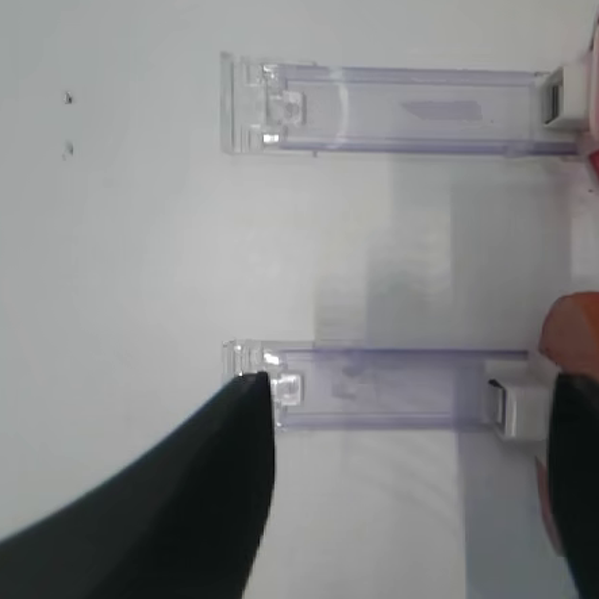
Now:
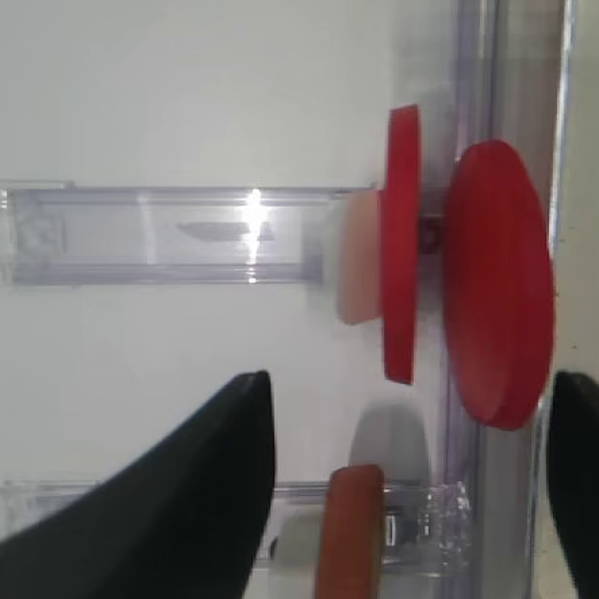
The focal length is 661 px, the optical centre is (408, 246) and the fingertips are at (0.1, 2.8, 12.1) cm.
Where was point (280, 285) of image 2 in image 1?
[486, 160]
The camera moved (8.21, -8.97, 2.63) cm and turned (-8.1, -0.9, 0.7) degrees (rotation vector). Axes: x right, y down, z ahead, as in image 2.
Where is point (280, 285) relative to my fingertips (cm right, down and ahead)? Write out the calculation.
Same point in image 1: (486, 160)
Lens distortion: small
Without the rotation = (486, 160) rotated by (8.1, 0.9, -0.7) degrees = (497, 61)
Parallax in y = 61 − 285 = -224 px
Pixels from centre = 61 − 246 = -185 px
Depth = (focal length × move down − pixels from centre × move ahead) / parallax = (661 × (-8.97) − (-185) × 2.63) / (-224) = (-5929.17 − (-486.55)) / (-224) = -5442.62 / (-224) = 24.3 cm
Right of the camera = (x − centre x) × depth / focal length = (280 − 408) × 24.3 / 661 = -4.7 cm
Down from the camera = (y − centre y) × depth / focal length = (285 − 246) × 24.3 / 661 = 1.4 cm
Offset = (right, down, depth) − fingertips = (-4.7, 1.4, 24.3) − (0.1, 2.8, 12.1) = (-4.8, -1.4, 12.2) cm
If I closed now, would that point be between the fingertips? no
